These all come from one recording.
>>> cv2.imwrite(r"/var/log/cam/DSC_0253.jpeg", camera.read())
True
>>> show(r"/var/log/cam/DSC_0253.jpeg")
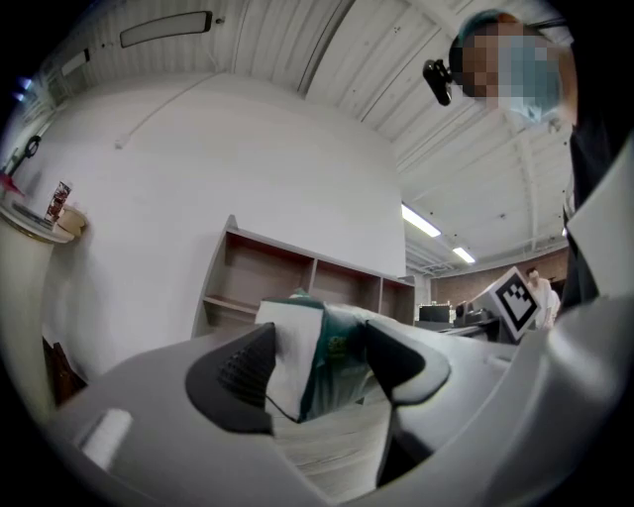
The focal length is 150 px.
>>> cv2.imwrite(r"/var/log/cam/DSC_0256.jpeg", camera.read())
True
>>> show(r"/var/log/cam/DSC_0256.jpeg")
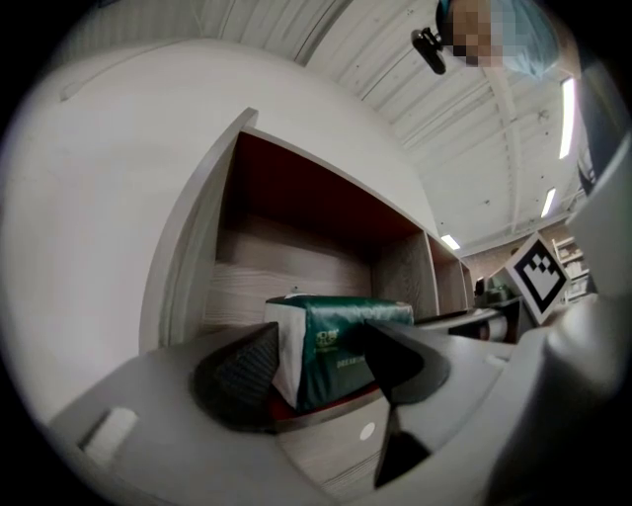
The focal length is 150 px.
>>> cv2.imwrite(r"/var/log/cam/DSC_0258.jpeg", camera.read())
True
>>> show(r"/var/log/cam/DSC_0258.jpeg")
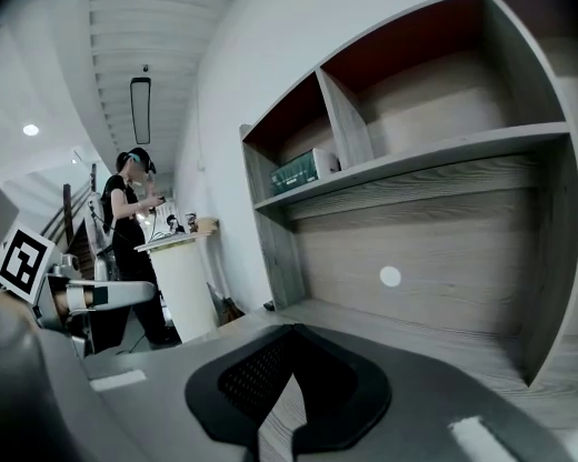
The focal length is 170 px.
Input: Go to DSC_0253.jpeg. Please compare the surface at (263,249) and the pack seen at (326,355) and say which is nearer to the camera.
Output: the pack seen at (326,355)
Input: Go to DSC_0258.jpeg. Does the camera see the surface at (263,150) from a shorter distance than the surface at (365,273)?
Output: nope
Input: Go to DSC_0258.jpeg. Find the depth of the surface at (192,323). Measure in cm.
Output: 83.8 cm
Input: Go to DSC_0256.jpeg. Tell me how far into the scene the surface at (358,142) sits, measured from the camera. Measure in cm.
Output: 53.3 cm
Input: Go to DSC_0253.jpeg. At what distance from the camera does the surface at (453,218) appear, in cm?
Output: 209.8 cm
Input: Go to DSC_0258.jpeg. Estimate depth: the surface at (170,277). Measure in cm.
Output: 80.4 cm
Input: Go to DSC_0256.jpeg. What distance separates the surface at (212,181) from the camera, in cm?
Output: 8.9 cm
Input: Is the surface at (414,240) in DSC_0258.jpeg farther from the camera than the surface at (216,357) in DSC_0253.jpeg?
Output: yep
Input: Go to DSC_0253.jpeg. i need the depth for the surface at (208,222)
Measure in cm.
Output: 50.9 cm
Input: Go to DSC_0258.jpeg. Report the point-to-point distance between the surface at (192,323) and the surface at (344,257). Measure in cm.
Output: 96.1 cm
